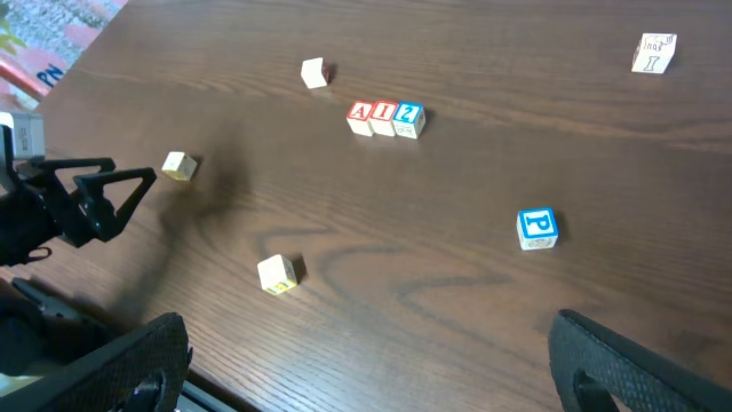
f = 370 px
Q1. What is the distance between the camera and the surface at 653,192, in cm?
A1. 35.5 cm

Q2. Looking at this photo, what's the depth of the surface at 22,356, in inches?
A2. 13.7 in

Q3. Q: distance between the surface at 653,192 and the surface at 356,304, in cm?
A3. 31.3 cm

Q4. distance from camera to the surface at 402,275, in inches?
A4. 15.4 in

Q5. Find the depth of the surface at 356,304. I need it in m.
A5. 0.390 m

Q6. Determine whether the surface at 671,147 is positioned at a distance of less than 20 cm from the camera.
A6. No

